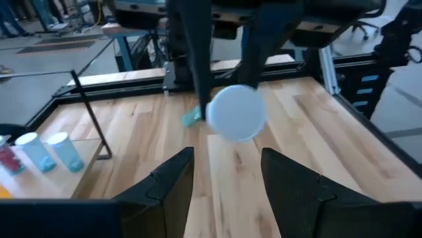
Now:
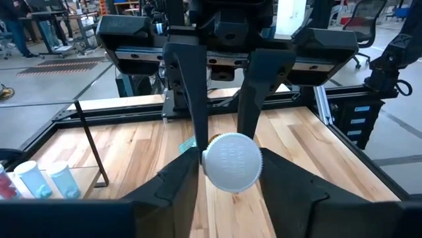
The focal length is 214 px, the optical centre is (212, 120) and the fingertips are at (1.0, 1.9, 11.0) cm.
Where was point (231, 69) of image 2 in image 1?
[234, 26]
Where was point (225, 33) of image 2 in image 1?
out of view
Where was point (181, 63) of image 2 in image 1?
[184, 15]
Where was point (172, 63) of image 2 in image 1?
[175, 14]
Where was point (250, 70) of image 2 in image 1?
[256, 26]
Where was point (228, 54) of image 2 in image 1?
[232, 9]
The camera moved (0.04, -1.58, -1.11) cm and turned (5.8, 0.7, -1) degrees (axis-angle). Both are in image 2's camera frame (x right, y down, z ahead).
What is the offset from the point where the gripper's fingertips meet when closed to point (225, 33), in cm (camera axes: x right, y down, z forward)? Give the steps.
In image 1: out of view, so can't triangulate
Depth ~ 14.5 cm
Right of the camera = (x - centre x) * depth / focal length = (225 - 212) * 14.5 / 214 = 0.9 cm
Down from the camera = (y - centre y) * depth / focal length = (33 - 120) * 14.5 / 214 = -5.9 cm
From the fingertips = (right, down, depth) - fingertips = (0.9, -5.9, 14.5) - (1.0, 1.9, 11.0) = (-0.1, -7.8, 3.5) cm
Would the fingertips close on that exact spot? no
